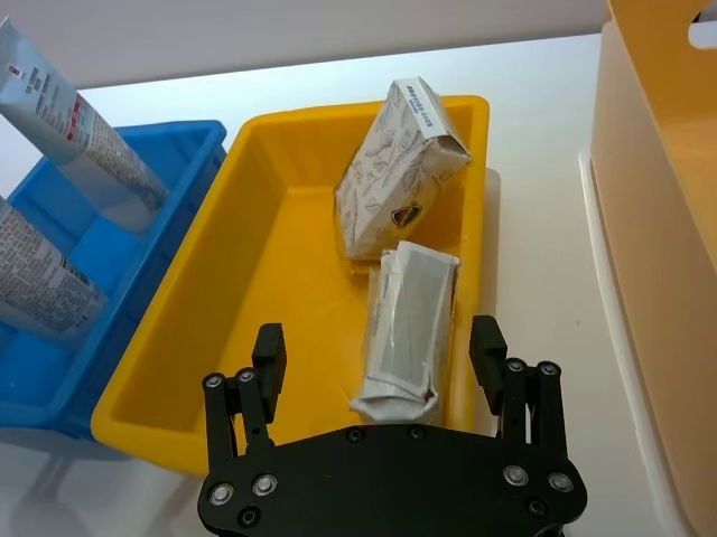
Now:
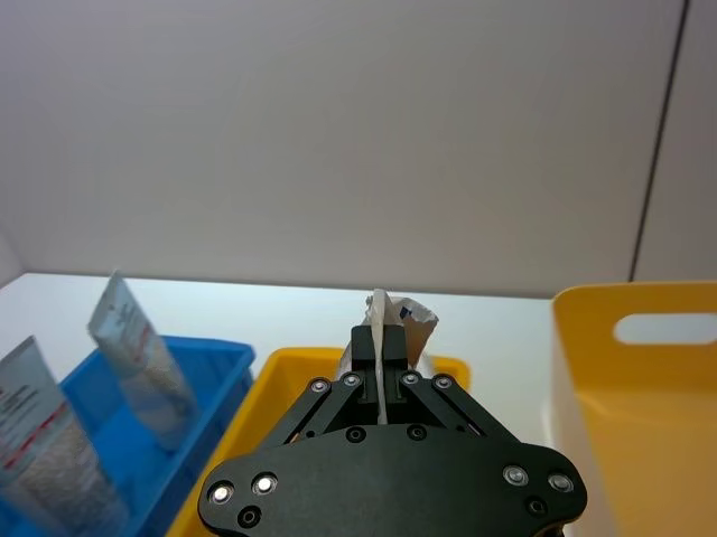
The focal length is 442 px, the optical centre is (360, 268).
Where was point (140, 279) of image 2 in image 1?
[100, 87]
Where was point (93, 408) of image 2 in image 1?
[64, 217]
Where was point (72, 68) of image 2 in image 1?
out of view
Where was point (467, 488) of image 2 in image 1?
on the gripper
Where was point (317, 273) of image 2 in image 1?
[298, 44]
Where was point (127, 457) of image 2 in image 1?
[112, 261]
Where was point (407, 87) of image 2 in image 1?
out of view
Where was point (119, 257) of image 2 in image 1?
[66, 62]
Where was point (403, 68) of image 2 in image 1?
out of view
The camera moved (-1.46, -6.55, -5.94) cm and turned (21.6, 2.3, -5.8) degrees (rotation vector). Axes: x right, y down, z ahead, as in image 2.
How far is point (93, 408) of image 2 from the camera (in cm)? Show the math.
In image 1: (64, 217)
Lens distortion: small
Corrected for the turn = (64, 217) rotated by (-21.6, -2.3, 5.8) degrees = (31, 355)
Disparity in x = 31 - 93 = -62 px
Pixels from centre = 31 - 360 = -329 px
Depth = (focal length * move right - pixels from centre * move ahead) / disparity = (442 * (-1.46) - (-329) * (-5.94)) / (-62) = (-645.32 - 1954.26) / (-62) = -2599.58 / (-62) = 41.9 cm
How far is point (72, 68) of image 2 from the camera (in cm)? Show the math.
In image 1: out of view, so can't triangulate
Depth ≈ 51.1 cm
